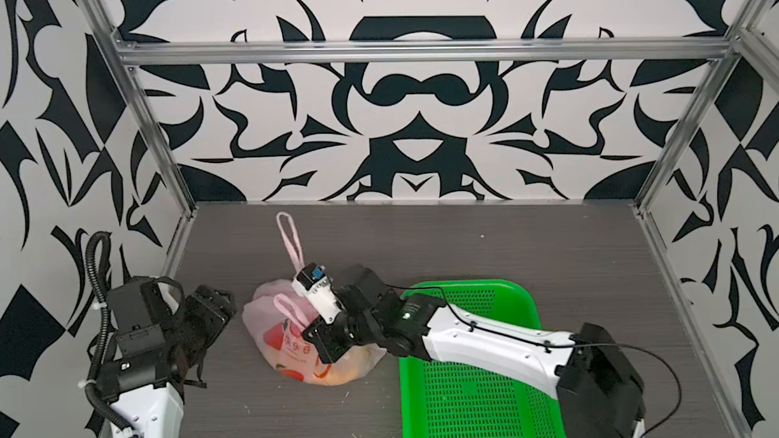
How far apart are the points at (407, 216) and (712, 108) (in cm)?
71.6
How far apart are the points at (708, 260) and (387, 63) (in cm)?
79.8
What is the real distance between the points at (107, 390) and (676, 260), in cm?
120.5
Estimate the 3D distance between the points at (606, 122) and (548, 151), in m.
0.139
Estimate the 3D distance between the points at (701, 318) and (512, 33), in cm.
74.8
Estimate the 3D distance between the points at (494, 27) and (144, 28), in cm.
68.3
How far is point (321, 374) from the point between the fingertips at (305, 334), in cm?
10.6
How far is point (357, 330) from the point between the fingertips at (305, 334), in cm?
15.6
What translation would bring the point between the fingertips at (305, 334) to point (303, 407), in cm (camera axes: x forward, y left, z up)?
6.8, 1.6, -14.6
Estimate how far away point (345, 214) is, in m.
1.270
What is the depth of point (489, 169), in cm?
122.1
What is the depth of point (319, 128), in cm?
112.7
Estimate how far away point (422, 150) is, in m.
1.169
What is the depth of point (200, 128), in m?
1.120
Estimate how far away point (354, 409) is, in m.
0.893
